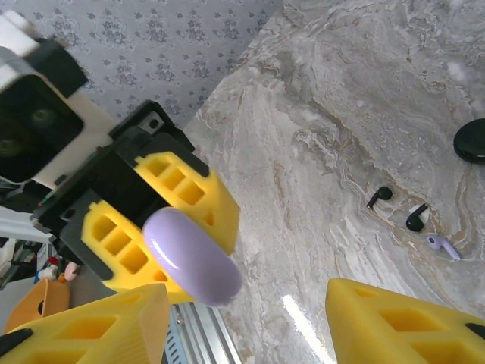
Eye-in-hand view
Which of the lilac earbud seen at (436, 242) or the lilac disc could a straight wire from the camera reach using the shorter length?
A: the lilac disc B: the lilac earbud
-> A
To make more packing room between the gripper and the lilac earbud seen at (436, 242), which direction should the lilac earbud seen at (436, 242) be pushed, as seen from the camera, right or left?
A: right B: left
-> A
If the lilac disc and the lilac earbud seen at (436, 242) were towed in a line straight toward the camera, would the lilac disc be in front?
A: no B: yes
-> B
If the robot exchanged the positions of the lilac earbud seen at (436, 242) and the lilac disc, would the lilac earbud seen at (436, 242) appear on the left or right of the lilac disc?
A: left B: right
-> A
